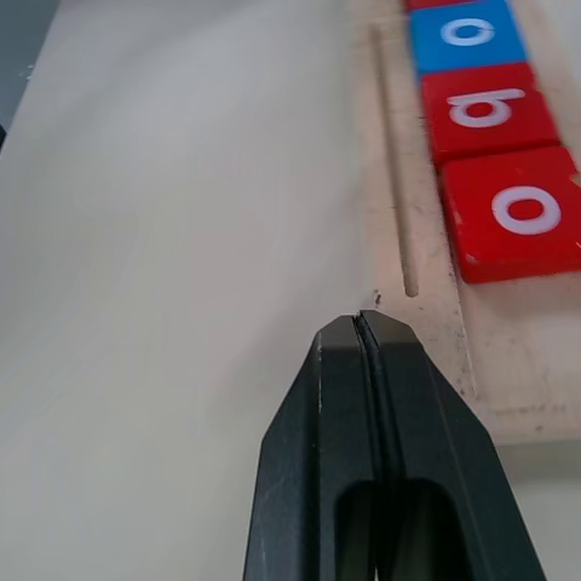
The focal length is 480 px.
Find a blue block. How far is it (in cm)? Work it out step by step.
Pixel: (471, 35)
Endpoints: (413, 42), (516, 29)
Span in pixels = √((516 − 413)² + (42 − 29)²) = 104 px
Actual span ≈ 3.0 cm
Depth = focal length × actual span / span in pixels = 480 × 3.0 / 104 = 13.8 cm
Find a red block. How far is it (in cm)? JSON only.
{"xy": [523, 218], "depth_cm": 10.9}
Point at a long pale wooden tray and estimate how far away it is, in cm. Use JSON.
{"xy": [565, 356], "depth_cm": 10.3}
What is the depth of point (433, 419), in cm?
6.5
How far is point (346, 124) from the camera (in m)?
0.150
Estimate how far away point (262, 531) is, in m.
0.056
